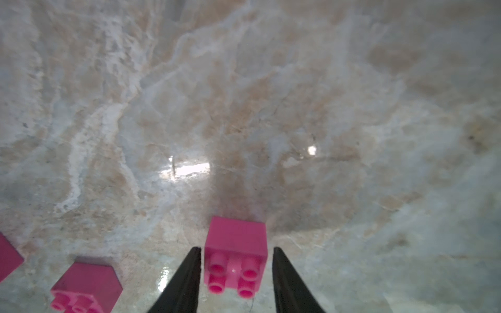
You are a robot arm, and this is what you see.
[request] To centre the red lego near (87,289) in the next shot, should the wrist yaw right or left? Answer in JSON.
[reply] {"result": "left"}
[request] Consider two statements: the red lego near (87,289) is to the right of the square pink plastic brick near (235,244), and the red lego near (87,289) is to the left of the square pink plastic brick near (235,244). Which statement fails, the first claim or the second claim? Answer in JSON.
[reply] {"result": "the first claim"}
